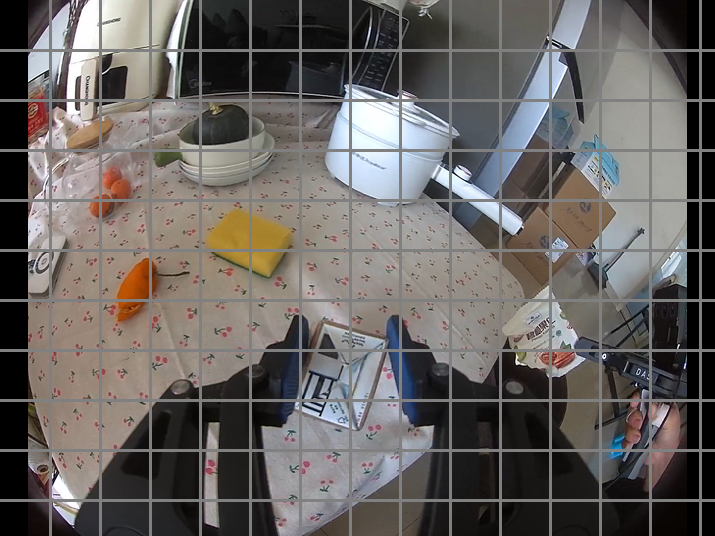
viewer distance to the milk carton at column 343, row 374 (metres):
0.107
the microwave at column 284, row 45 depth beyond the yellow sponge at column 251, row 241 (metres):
0.056
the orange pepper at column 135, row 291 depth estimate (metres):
0.191
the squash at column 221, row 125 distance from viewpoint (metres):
0.316
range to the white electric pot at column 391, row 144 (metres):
0.375
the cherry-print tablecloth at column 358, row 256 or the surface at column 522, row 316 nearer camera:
surface at column 522, row 316
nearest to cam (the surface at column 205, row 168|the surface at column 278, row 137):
surface at column 205, row 168
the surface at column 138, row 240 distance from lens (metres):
0.248
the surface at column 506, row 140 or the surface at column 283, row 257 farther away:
surface at column 506, row 140
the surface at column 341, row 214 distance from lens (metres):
0.402
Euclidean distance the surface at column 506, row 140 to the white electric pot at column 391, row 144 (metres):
0.331
